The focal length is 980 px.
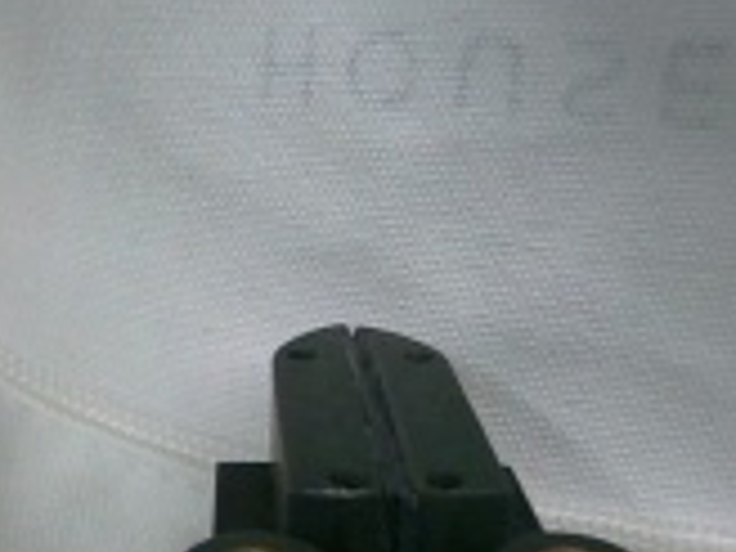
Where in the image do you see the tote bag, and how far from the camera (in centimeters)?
(576,150), 9.9 centimeters

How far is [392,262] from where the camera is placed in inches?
4.05

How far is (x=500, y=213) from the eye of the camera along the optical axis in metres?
0.100

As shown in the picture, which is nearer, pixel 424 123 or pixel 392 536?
pixel 392 536

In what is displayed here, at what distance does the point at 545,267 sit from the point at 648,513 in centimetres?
2.6

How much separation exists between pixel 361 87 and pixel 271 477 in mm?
41

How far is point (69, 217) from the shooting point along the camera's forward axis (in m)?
0.115

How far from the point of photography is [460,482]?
0.079 m

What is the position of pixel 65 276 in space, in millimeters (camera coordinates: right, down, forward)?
(-36, 0, 113)

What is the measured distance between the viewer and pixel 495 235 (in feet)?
0.327

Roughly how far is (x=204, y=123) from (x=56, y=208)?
2.2cm

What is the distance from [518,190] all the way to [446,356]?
0.018m

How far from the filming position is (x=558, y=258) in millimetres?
98

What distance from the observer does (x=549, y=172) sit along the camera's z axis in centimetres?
9.9

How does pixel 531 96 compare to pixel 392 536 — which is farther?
pixel 531 96

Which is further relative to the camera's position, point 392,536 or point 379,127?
point 379,127

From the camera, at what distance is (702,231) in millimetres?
97

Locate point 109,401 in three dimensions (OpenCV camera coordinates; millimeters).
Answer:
(-29, 14, 107)
